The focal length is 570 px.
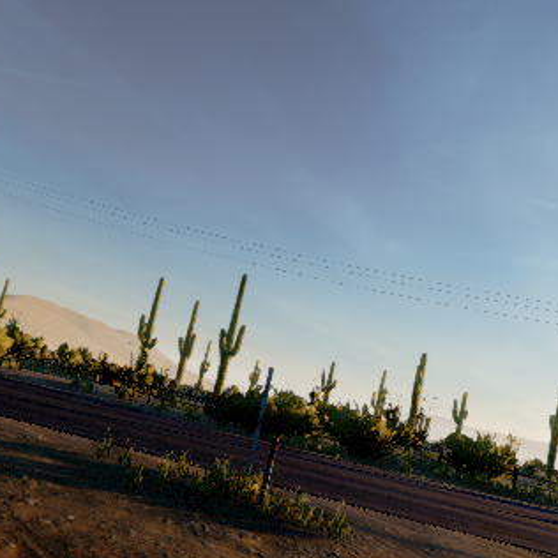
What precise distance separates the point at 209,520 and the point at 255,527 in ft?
1.82

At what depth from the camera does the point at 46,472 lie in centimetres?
604

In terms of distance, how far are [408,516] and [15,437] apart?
627cm

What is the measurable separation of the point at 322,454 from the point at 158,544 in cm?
1417

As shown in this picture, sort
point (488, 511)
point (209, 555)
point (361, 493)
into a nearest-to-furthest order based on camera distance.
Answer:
point (209, 555) < point (361, 493) < point (488, 511)

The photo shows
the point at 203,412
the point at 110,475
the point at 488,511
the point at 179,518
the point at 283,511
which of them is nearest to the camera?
the point at 179,518

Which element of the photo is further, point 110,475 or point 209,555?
point 110,475

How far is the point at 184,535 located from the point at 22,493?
1642mm

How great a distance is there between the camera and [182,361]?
64.3 m

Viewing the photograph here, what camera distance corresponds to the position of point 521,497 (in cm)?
2110

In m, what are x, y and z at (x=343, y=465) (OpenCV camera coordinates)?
(1.59, 5.19, 15.84)

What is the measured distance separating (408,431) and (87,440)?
32.0 metres

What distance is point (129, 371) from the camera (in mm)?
29770

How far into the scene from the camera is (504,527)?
1115 cm

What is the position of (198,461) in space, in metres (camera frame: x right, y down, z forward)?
(-1.42, 3.12, 9.28)

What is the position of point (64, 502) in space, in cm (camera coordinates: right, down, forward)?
(-215, 224, 520)

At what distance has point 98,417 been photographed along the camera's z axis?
12.1 m

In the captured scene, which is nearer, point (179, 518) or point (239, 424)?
point (179, 518)

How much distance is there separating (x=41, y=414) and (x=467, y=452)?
18.1 metres

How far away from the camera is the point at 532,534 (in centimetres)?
1118

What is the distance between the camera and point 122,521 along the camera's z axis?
5131mm

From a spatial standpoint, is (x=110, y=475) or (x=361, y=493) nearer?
(x=110, y=475)

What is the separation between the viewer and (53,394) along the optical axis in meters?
14.9
